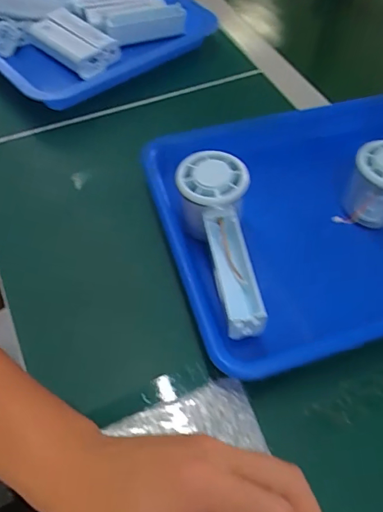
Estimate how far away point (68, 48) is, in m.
0.525
